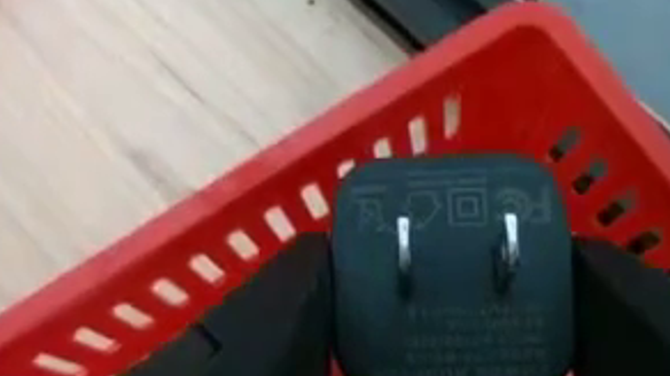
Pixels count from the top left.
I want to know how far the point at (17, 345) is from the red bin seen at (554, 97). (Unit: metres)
0.087 m.
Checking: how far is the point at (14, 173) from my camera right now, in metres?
0.175 m.
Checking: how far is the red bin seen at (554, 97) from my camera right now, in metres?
0.114 m.
